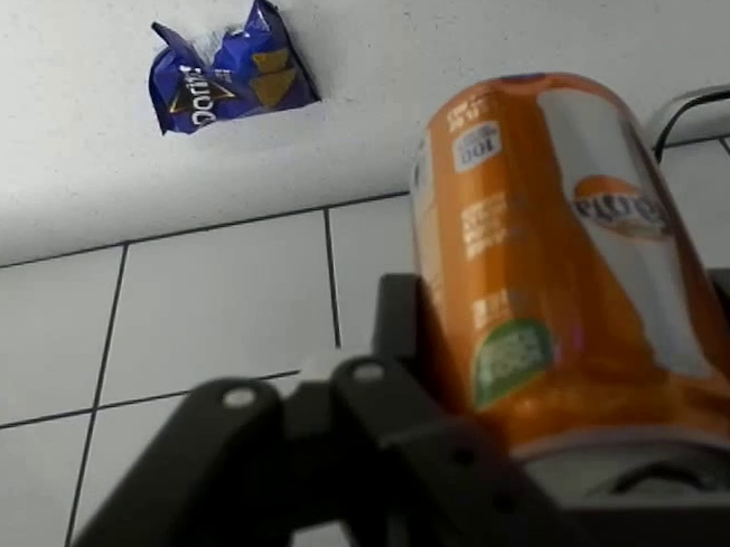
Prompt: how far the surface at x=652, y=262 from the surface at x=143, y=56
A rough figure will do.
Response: 25 in

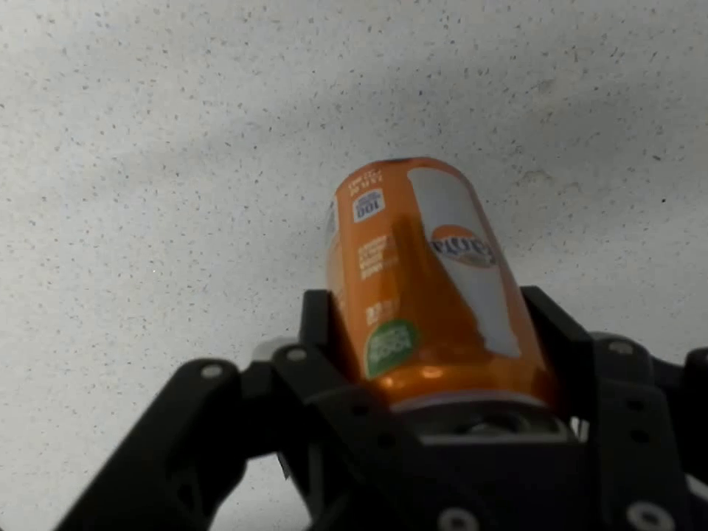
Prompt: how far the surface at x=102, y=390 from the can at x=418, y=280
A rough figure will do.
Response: 15 in

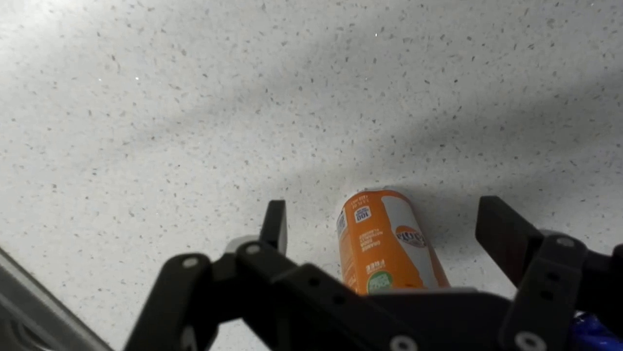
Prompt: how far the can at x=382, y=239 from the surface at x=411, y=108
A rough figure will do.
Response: 3 in

